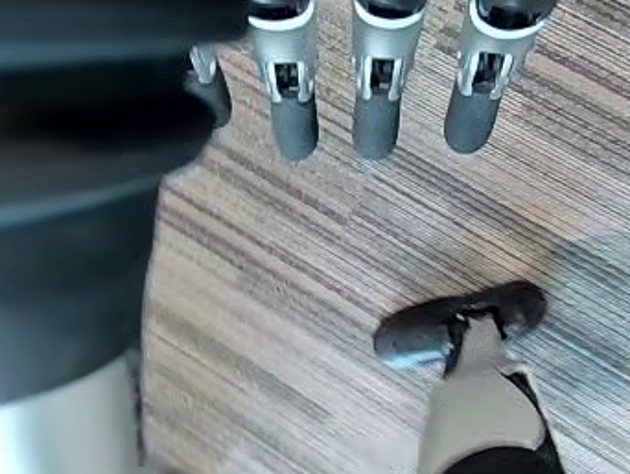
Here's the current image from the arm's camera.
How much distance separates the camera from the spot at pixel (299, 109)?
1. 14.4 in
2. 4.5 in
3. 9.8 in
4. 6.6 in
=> 4. 6.6 in
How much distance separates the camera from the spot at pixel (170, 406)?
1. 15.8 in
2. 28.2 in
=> 2. 28.2 in
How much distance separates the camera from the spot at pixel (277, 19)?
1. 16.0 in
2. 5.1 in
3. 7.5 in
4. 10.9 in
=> 2. 5.1 in
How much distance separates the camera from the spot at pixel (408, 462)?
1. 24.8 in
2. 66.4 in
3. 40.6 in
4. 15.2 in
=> 1. 24.8 in
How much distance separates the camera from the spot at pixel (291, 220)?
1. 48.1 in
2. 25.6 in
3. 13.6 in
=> 2. 25.6 in
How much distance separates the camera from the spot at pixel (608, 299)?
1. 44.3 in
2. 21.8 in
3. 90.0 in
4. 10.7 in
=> 2. 21.8 in
